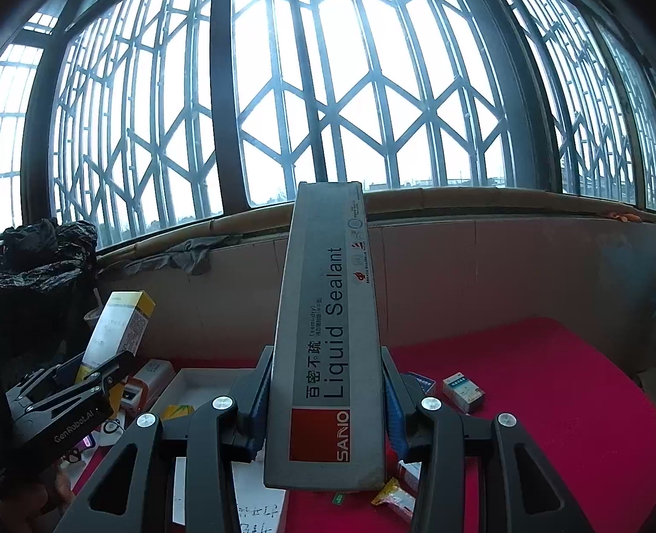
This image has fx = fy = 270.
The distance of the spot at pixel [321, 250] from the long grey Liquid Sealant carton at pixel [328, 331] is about 4.4 cm.
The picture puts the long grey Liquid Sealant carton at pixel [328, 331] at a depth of 10.4 cm.
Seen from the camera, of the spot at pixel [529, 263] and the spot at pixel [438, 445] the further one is the spot at pixel [529, 263].
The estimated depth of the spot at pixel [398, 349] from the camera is 51.6 cm.
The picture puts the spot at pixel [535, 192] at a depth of 49.6 cm.
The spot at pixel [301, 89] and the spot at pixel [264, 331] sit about 62.6 cm from each other.
